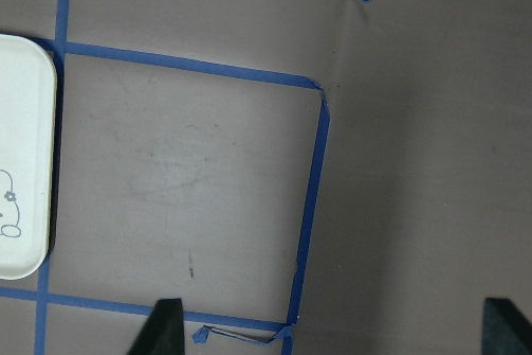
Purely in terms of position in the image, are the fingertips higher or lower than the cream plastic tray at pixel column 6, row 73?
Lower

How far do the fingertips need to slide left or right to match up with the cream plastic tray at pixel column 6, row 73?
27.4 cm to the left

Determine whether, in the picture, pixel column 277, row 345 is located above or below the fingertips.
Below

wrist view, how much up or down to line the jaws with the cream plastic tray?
7.7 cm up

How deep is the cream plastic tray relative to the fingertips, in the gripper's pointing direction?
Around 28.1 cm

